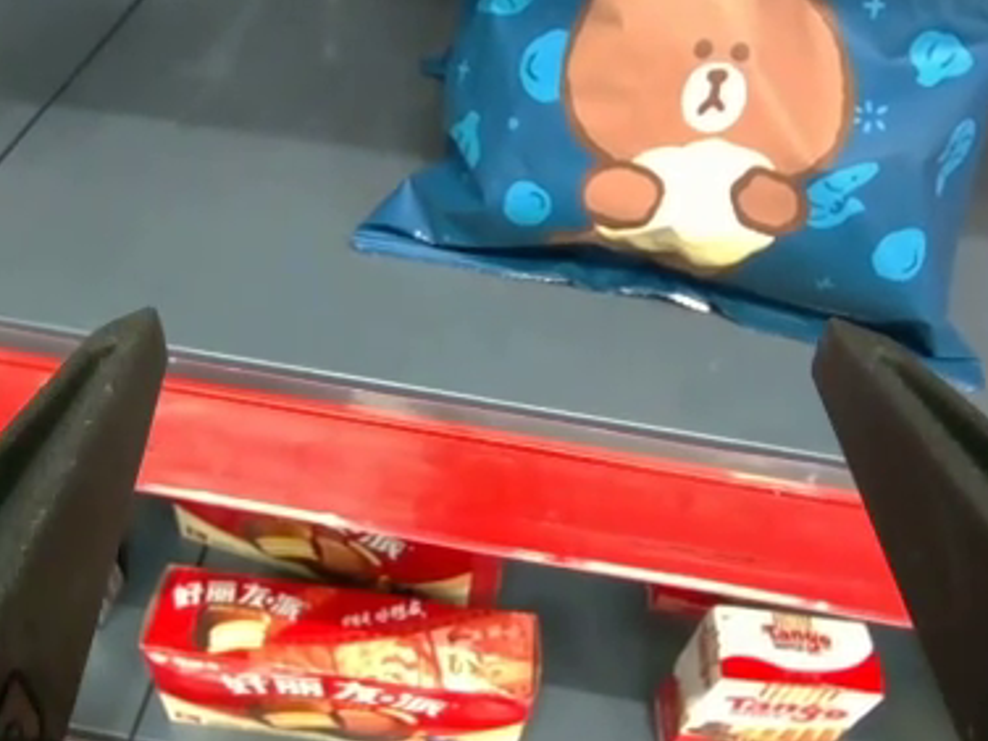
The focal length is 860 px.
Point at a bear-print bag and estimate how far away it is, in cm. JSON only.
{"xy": [729, 56], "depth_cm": 25.9}
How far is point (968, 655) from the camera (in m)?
0.088
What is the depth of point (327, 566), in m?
0.644
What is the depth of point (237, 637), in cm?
54.7
